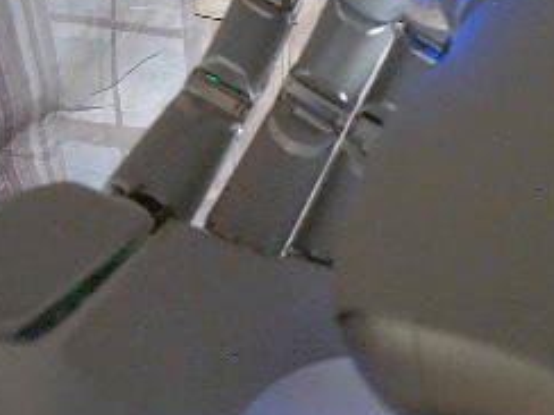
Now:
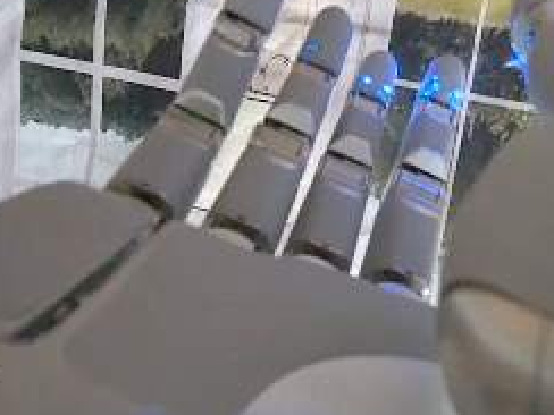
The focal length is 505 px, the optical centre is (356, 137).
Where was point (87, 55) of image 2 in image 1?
out of view
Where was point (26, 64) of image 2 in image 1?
out of view
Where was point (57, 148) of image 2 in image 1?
out of view
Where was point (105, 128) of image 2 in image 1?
out of view
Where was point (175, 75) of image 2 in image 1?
out of view
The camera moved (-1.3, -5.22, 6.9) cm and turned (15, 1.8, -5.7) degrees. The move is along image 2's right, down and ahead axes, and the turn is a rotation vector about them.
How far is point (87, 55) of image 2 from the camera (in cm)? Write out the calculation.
In image 1: out of view, so can't triangulate
Depth ≈ 49.3 cm
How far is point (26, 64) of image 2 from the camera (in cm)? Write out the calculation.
In image 1: out of view, so can't triangulate
Depth ≈ 50.4 cm
